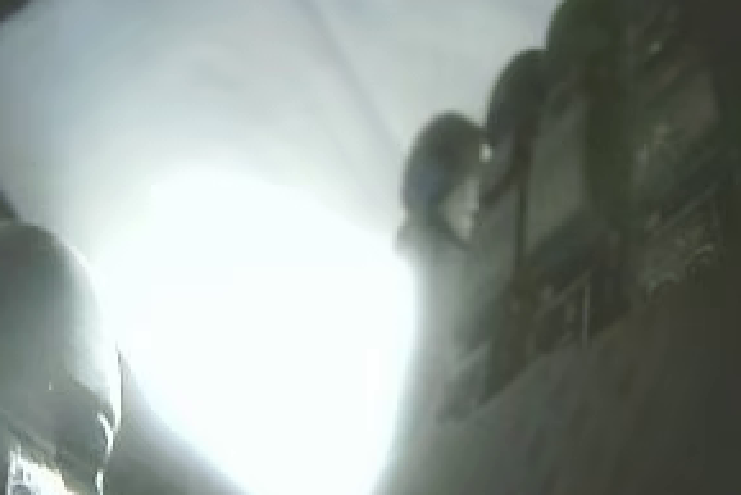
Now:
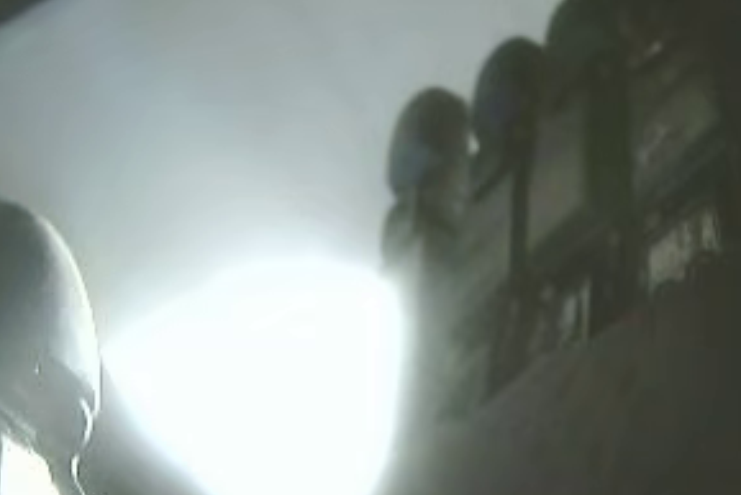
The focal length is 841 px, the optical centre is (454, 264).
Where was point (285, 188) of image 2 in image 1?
[290, 169]
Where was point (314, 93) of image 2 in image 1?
[310, 68]
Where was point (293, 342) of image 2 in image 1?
[310, 326]
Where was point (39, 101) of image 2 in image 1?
[44, 95]
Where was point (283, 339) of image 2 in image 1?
[299, 324]
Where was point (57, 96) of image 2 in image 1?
[61, 88]
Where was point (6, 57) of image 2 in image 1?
[8, 53]
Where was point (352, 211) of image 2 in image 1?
[358, 188]
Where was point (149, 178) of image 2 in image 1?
[156, 166]
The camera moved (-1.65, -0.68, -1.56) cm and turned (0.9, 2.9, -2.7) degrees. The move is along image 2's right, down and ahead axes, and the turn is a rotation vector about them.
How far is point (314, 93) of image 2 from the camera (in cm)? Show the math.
Same point in image 1: (310, 68)
Lens distortion: small
Without the rotation = (310, 68) rotated by (-0.9, -2.9, 2.7) degrees = (276, 72)
Shift in x = 276 − 314 = -38 px
Pixels from centre = 276 − 454 = -178 px
Depth = (focal length × move right − pixels from centre × move ahead) ÷ shift = (841 × (-1.65) − (-178) × (-1.56)) ÷ (-38) = (-1387.65 − 277.68) ÷ (-38) = -1665.33 ÷ (-38) = 43.8 cm
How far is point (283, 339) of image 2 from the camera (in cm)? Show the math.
Same point in image 1: (299, 324)
Lens distortion: small
Without the rotation = (299, 324) rotated by (-0.9, -2.9, 2.7) degrees = (251, 330)
Shift in x = 251 − 283 = -32 px
Pixels from centre = 251 − 454 = -203 px
Depth = (focal length × move right − pixels from centre × move ahead) ÷ shift = (841 × (-1.65) − (-203) × (-1.56)) ÷ (-32) = (-1387.65 − 316.68) ÷ (-32) = -1704.33 ÷ (-32) = 53.3 cm
